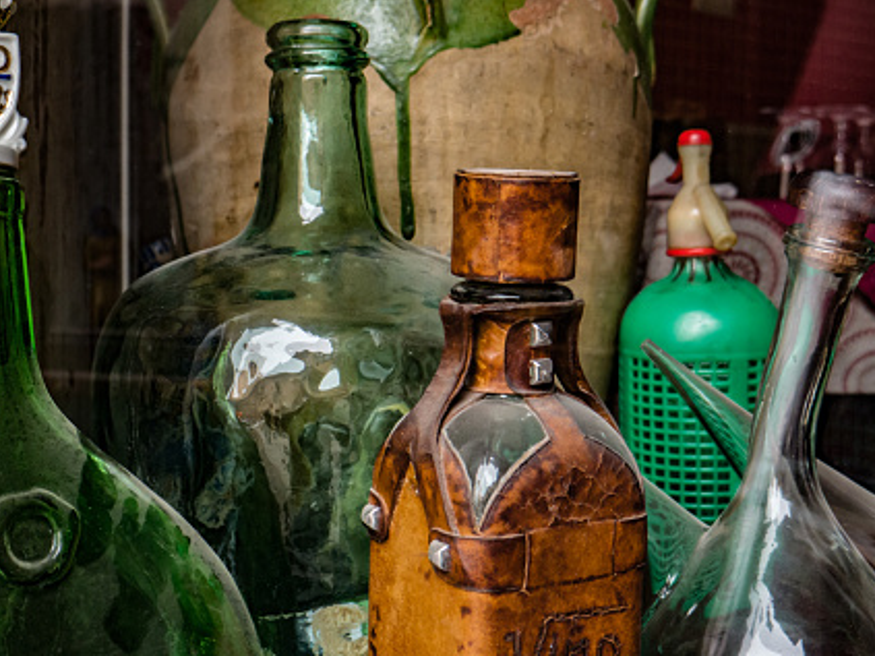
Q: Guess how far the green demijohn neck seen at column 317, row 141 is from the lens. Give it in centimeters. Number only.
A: 92.7
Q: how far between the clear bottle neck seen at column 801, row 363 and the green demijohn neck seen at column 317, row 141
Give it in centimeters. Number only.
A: 27.4
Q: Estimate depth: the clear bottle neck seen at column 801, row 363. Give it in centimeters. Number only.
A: 80.5
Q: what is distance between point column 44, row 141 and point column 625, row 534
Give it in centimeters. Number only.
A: 43.5
